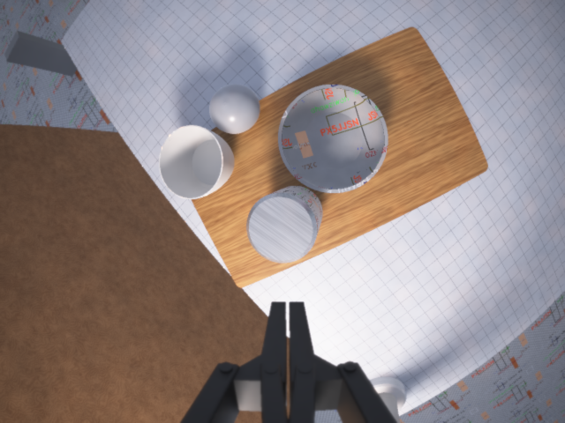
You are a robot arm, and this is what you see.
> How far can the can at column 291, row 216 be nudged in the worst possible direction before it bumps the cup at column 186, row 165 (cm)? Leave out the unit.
5.8
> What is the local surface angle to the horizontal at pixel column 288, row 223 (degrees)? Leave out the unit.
0
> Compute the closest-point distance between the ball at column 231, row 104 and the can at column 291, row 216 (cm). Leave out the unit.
8.9
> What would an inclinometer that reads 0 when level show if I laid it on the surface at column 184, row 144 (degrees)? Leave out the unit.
79
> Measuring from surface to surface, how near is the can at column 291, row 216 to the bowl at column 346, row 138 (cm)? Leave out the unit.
0.7
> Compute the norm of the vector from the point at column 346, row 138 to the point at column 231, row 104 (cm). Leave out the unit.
15.2
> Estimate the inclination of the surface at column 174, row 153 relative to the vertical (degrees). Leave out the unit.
8
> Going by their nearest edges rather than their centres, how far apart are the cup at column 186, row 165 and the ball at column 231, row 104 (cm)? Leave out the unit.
0.7
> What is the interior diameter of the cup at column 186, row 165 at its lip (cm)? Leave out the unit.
8.9
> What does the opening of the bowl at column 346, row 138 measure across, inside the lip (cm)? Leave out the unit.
12.4
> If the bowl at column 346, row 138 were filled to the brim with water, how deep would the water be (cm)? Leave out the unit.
3.5
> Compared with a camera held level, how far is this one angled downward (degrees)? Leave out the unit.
76
